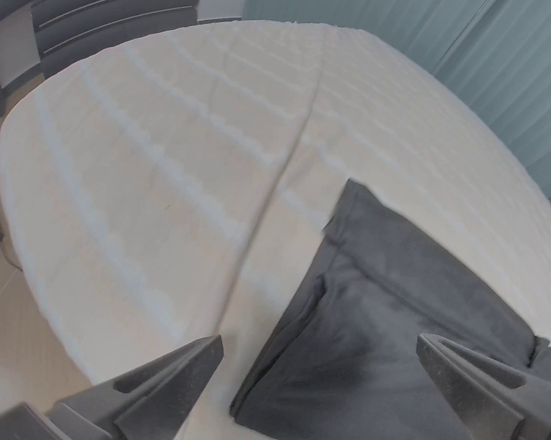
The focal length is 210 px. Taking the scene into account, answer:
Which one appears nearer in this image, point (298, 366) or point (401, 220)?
point (298, 366)

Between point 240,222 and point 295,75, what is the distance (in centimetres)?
30.8

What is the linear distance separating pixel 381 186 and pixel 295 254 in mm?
145

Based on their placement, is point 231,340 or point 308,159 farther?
point 308,159

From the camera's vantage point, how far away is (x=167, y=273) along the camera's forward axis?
0.142 meters

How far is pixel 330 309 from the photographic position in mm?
149

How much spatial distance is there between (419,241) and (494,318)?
0.168 metres

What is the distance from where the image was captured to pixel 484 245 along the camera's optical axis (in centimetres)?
23.5

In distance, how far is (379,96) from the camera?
1.238ft

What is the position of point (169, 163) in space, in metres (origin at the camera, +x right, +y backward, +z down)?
(-0.099, -0.189, -0.053)

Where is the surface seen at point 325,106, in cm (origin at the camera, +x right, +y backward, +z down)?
(7.0, -29.6, -17.4)

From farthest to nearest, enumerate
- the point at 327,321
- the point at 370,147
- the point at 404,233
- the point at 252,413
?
1. the point at 370,147
2. the point at 404,233
3. the point at 327,321
4. the point at 252,413

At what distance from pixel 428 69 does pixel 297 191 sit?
152.1 centimetres

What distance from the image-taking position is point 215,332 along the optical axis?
128mm

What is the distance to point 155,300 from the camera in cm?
13.2

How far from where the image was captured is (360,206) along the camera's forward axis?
0.672 ft

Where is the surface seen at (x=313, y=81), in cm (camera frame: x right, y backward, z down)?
(5.6, -33.1, -24.2)

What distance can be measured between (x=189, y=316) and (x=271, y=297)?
0.059 meters

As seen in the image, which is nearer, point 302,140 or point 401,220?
point 401,220

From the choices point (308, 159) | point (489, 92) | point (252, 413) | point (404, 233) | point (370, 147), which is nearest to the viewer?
point (252, 413)

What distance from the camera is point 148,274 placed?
0.139m

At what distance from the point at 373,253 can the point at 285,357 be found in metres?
0.117

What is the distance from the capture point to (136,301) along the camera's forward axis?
0.420 feet
